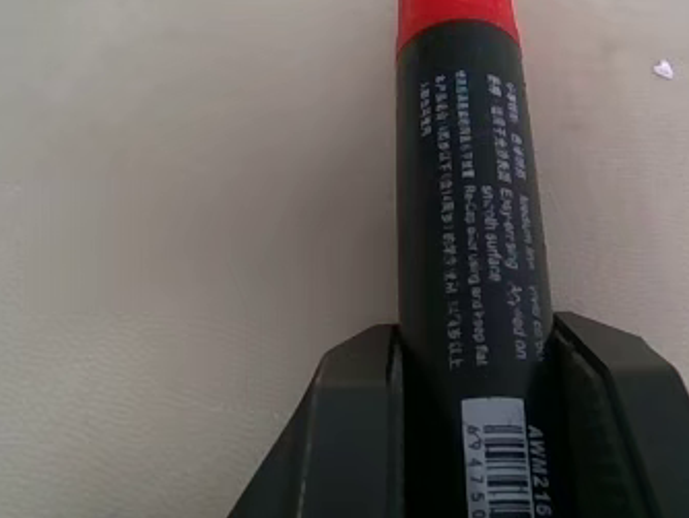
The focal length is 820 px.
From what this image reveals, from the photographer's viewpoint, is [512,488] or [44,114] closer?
[512,488]

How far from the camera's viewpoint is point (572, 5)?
0.449 feet

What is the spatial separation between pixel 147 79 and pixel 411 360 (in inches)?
2.96

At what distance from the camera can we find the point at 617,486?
0.203 feet

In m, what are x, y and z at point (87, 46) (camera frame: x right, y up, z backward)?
(-0.043, 0.036, -0.141)

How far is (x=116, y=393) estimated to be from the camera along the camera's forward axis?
0.105 meters

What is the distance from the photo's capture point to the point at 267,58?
0.135 meters

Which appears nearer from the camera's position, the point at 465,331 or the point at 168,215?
the point at 465,331

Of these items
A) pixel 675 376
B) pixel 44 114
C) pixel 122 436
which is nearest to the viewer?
pixel 675 376

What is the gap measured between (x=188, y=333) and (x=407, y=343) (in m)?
0.035

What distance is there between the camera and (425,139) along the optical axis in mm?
97

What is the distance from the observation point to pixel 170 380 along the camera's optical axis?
0.346ft

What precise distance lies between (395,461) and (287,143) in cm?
7.0

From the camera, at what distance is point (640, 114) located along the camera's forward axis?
4.85 inches

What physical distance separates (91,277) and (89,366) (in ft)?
0.045

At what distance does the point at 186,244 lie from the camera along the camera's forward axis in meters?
0.116

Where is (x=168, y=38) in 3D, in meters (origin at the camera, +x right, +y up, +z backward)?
(-0.029, 0.037, -0.140)

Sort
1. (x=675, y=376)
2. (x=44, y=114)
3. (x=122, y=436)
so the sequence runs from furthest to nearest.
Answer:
(x=44, y=114), (x=122, y=436), (x=675, y=376)

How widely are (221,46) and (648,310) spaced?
8.1cm

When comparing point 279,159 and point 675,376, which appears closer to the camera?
point 675,376

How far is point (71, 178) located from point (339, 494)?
0.081 meters

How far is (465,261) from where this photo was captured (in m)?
0.086

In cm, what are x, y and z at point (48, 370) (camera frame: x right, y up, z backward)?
(-3.8, -1.4, -10.8)
